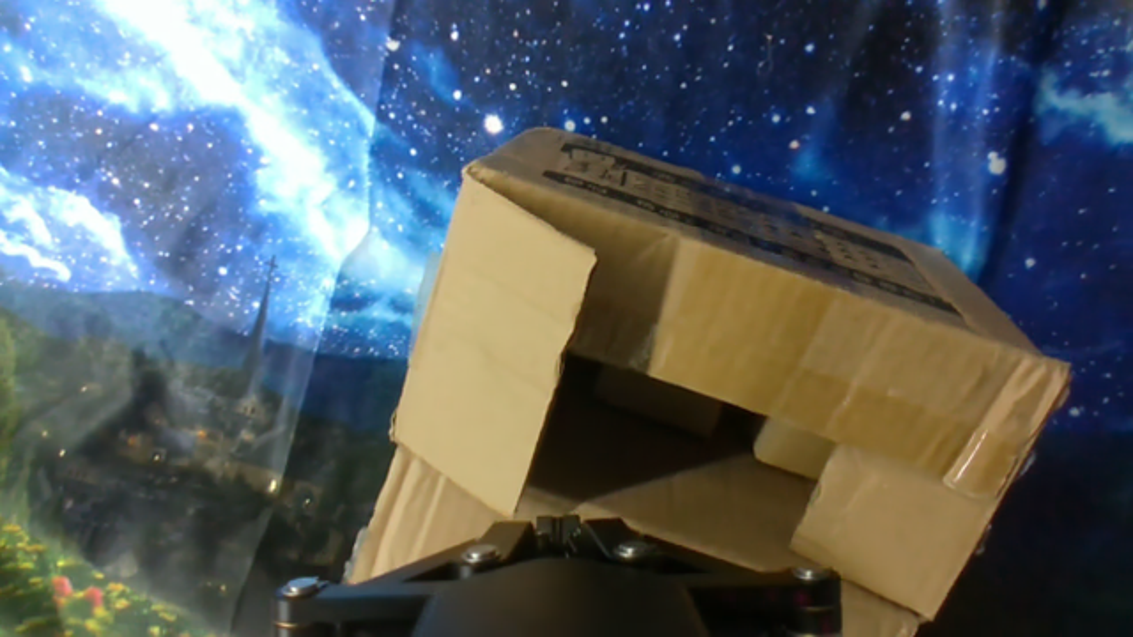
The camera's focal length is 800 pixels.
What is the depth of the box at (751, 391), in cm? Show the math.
True size ≈ 20.5 cm
Edges: (430, 292), (1014, 472)
Size in pixels = √((1014 - 430)² + (472 - 292)²) = 611 px
Distance from the camera = focal length · true size / size in pixels = 800 · 20.5 / 611 = 26.8 cm
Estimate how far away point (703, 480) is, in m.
0.335
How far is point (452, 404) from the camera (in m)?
0.275
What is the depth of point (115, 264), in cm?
43.4
